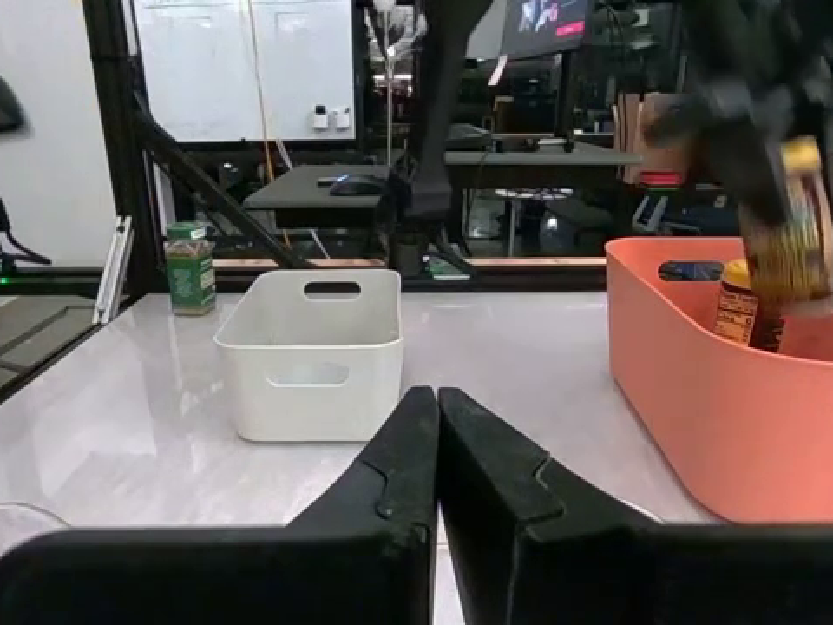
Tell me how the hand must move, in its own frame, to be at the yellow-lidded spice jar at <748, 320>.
26.2 cm to the right / 9.3 cm down / 29.0 cm forward.
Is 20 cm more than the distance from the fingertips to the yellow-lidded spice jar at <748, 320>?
No.
